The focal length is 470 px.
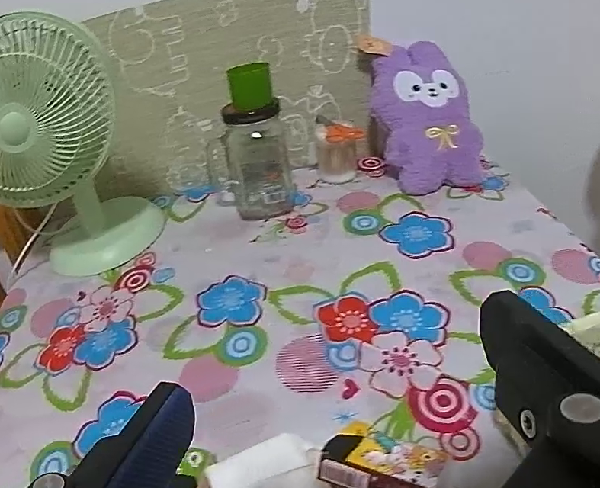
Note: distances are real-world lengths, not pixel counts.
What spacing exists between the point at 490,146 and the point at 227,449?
64.7cm

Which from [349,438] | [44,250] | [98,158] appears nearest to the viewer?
[349,438]

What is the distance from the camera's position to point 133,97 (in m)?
0.63

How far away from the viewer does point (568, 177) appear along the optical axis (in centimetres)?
79.1

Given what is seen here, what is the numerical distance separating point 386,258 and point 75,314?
0.35m

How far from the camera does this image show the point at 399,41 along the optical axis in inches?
24.89

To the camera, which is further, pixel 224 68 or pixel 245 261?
pixel 224 68

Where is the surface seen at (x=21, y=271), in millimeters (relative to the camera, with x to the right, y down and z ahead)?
(-395, 35, 577)

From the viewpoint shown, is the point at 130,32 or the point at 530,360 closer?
the point at 530,360

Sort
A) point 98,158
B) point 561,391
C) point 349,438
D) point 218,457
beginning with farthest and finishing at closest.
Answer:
point 98,158, point 218,457, point 349,438, point 561,391

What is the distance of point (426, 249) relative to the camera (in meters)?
0.49

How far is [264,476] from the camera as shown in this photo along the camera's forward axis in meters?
0.27

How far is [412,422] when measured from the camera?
0.32 meters

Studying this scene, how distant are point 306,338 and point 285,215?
0.22 m

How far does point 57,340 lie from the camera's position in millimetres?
450

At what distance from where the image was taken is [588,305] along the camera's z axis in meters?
0.38

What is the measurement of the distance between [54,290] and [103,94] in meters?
0.25

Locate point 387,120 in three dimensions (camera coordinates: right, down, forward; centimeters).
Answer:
(11.3, -16.5, 60.2)

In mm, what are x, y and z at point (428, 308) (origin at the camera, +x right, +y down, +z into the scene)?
(117, 59, 414)

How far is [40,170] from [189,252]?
20.3 centimetres

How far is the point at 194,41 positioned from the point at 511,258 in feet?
1.63

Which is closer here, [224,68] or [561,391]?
[561,391]

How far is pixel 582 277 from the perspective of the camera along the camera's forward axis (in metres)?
0.41
